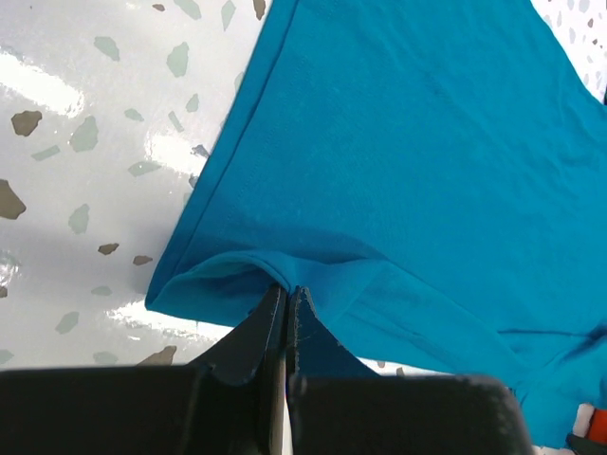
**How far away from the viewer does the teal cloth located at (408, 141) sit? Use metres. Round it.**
0.26

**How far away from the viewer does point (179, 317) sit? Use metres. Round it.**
0.20

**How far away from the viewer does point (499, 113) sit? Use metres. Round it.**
0.31

